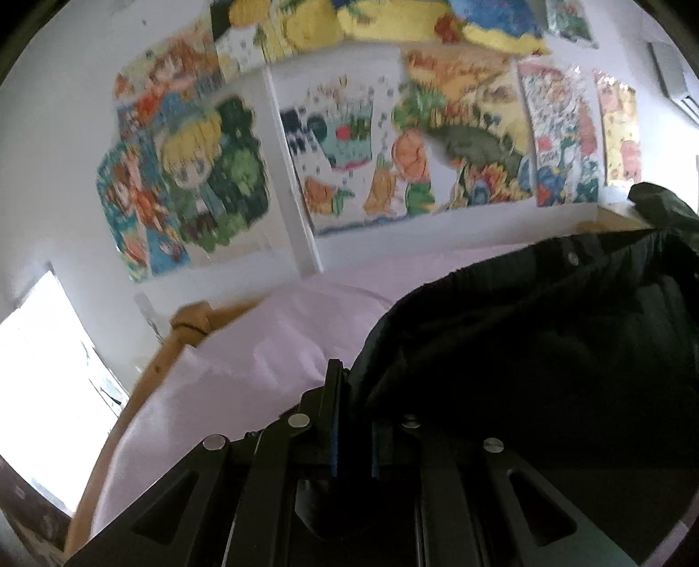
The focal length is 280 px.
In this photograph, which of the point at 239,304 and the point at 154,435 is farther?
the point at 239,304

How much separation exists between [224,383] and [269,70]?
56.8 centimetres

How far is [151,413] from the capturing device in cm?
27.8

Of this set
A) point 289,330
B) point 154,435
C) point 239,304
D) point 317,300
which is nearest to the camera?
point 154,435

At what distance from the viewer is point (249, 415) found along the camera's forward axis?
27.9 centimetres

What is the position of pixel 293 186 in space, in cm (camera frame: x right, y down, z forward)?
(-11.2, -19.6, 52.4)

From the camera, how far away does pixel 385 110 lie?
46.1cm

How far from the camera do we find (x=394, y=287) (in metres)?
0.461

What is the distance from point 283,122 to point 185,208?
29.2 cm

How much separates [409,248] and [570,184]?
49.4cm

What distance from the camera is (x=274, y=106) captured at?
44.9 centimetres

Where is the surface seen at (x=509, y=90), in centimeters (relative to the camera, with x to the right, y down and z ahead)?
(35.5, -43.9, 42.2)

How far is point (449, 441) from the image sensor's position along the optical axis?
0.203 ft

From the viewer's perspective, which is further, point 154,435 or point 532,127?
point 532,127

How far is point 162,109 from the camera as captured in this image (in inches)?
16.44

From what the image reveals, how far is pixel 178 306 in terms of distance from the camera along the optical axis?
2.127 feet

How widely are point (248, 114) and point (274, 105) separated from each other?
5.7 cm
